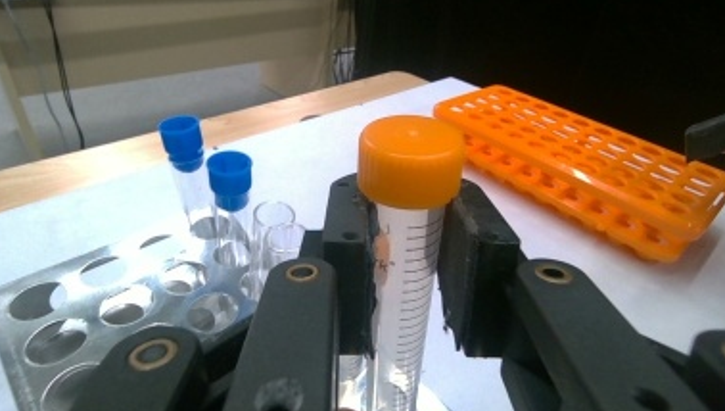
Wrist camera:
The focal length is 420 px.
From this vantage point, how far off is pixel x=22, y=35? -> 113.5 cm
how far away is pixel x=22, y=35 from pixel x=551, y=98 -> 147.4 cm
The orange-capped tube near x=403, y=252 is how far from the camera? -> 9.8 cm
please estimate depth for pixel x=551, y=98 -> 114.0 cm
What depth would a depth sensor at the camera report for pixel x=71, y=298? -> 15.6 cm
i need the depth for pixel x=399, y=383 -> 11.6 cm
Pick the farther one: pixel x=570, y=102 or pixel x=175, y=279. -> pixel x=570, y=102
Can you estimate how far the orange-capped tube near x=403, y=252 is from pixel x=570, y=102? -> 117.0 cm
